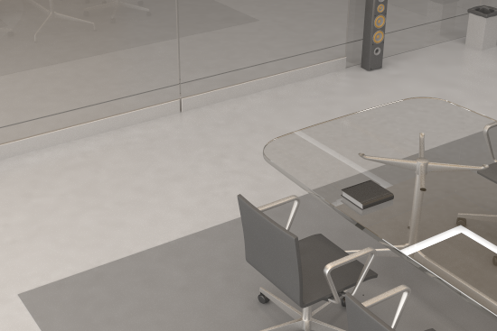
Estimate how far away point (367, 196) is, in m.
3.707
